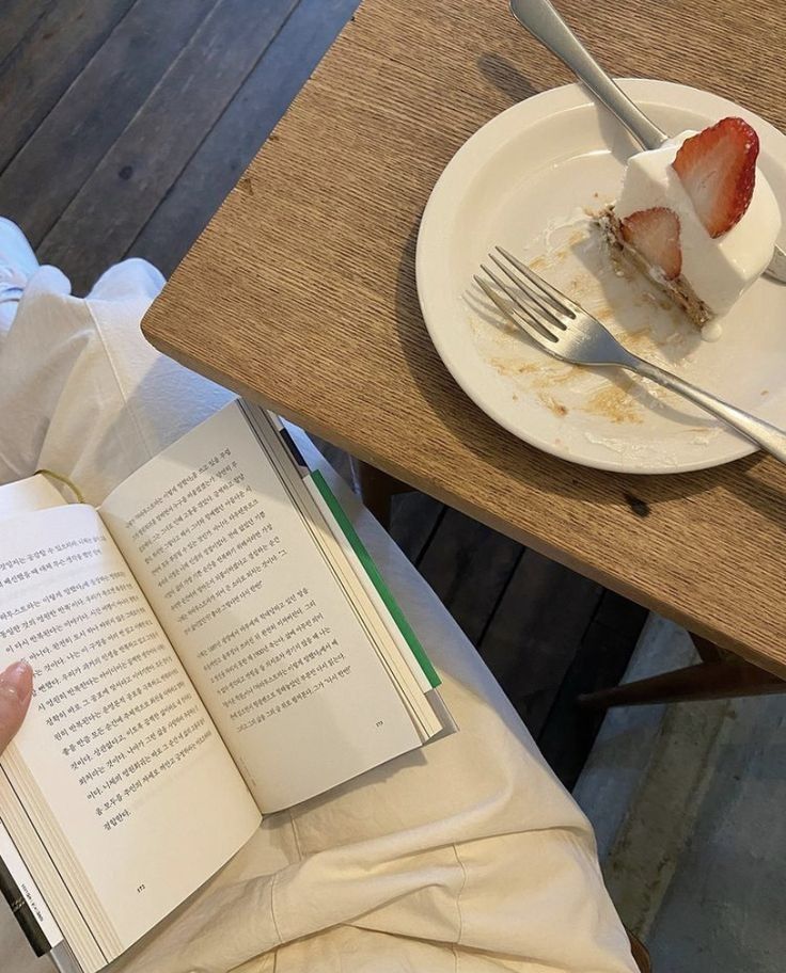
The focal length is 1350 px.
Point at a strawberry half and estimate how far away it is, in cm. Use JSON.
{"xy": [719, 172], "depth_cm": 55.7}
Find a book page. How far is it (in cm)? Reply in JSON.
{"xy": [258, 615], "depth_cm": 64.0}
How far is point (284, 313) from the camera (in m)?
0.598
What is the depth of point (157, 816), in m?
0.620
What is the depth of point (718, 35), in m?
0.628
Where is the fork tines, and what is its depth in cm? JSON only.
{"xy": [528, 298], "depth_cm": 59.0}
